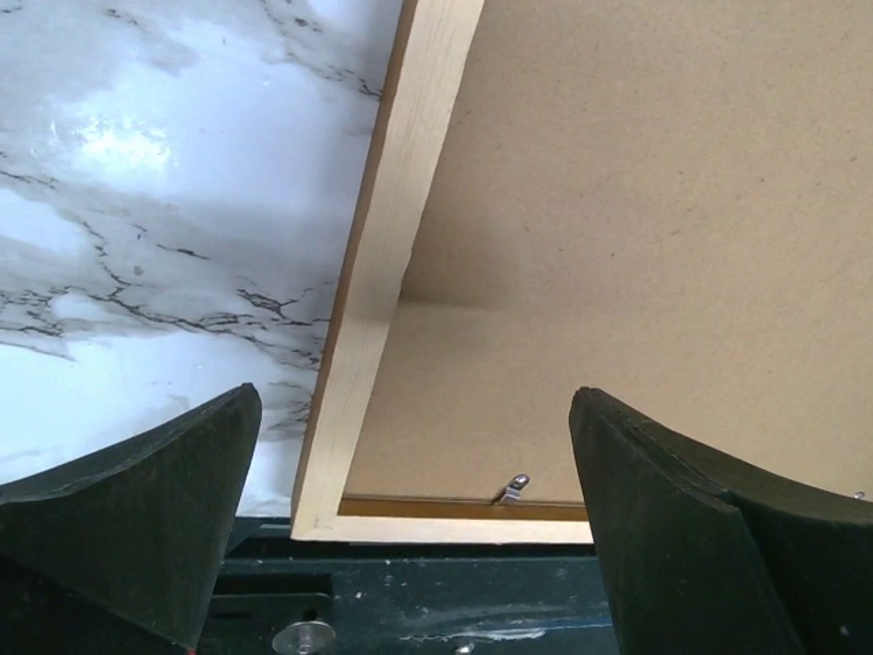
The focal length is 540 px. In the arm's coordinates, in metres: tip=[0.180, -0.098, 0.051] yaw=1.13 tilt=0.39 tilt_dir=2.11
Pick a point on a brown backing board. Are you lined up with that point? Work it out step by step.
Brown backing board: pixel (647, 231)
Where the gripper would land: (397, 337)
Gap right in the image ≈ 0.081 m
Gap up in the image ≈ 0.032 m
Image right, in the arm's axes = (cos(yaw), sin(yaw)) = (cos(1.13), sin(1.13)) = (0.427, 0.904)
Image up, in the arm's axes = (-sin(yaw), cos(yaw)) = (-0.904, 0.427)
Move = gap right · image right + gap up · image up = 0.081 · (0.427, 0.904) + 0.032 · (-0.904, 0.427) = (0.006, 0.087) m
Target = tip + move = (0.180, -0.098) + (0.006, 0.087) = (0.186, -0.011) m
Distance to move = √(0.006² + 0.087²) = 0.087 m
Lined up (within 0.02 m)? 0.087 ≥ 0.02, so no
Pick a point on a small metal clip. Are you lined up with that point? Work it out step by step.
Small metal clip: pixel (510, 494)
Where the gripper would land: (397, 337)
Gap right in the image ≈ 0.046 m
Gap up in the image ≈ -0.090 m
Image right, in the arm's axes = (cos(yaw), sin(yaw)) = (cos(1.13), sin(1.13)) = (0.427, 0.904)
Image up, in the arm's axes = (-sin(yaw), cos(yaw)) = (-0.904, 0.427)
Move = gap right · image right + gap up · image up = 0.046 · (0.427, 0.904) + (-0.090) · (-0.904, 0.427) = (0.101, 0.003) m
Target = tip + move = (0.180, -0.098) + (0.101, 0.003) = (0.281, -0.095) m
Distance to move = √(0.101² + 0.003²) = 0.101 m
Lined up (within 0.02 m)? 0.101 ≥ 0.02, so no
